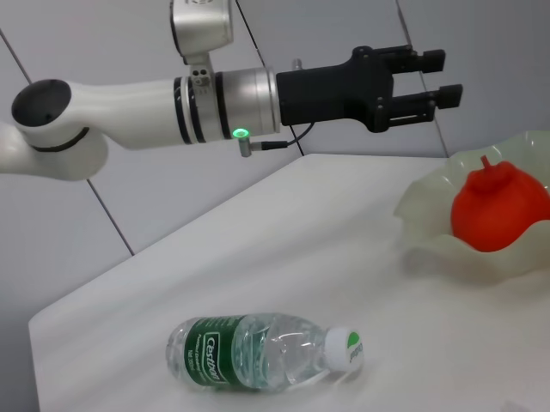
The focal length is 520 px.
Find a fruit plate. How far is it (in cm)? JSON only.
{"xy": [424, 205], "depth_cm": 53.2}
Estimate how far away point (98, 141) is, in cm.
47.3
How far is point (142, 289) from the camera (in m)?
0.770
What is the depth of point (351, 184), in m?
0.801
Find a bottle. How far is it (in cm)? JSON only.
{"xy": [264, 351], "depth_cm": 40.6}
